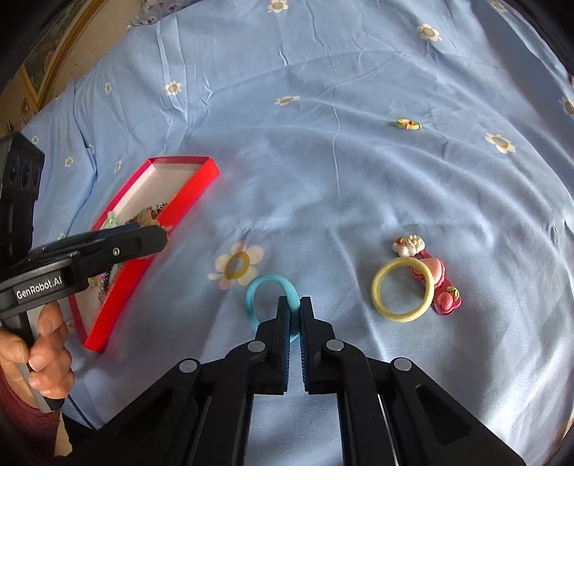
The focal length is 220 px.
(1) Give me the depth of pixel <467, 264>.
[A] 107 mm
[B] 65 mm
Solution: A
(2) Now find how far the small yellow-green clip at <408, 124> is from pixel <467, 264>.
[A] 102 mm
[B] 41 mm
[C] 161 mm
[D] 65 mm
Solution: C
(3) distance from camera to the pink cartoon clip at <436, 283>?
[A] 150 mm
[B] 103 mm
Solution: B
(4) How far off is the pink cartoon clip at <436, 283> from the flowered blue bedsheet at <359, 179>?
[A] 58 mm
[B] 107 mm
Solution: B
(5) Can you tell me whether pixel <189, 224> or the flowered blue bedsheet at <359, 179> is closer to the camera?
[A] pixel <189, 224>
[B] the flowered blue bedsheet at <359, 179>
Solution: B
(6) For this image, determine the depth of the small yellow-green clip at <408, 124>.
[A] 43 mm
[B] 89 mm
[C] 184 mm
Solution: C
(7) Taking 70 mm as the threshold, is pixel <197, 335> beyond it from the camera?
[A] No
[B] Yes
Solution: B
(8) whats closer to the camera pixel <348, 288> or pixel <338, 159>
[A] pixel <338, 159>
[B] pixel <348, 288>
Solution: B
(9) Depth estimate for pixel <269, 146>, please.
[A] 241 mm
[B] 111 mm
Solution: A
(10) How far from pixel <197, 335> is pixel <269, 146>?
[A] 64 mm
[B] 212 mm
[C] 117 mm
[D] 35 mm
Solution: B
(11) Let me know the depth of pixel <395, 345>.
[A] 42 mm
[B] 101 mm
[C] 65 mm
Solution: B
